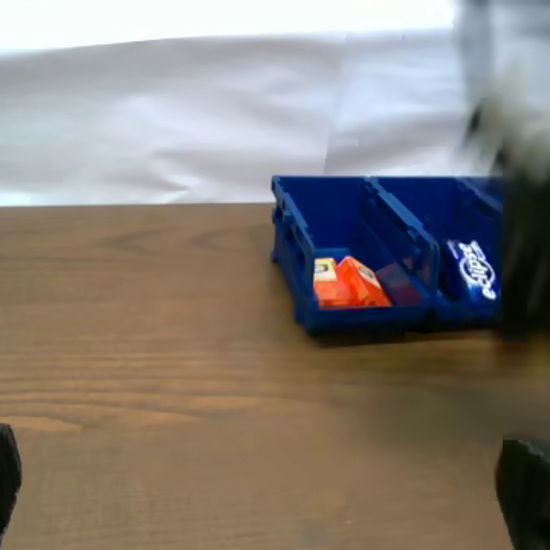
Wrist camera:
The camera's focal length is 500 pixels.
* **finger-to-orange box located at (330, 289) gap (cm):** 32.0
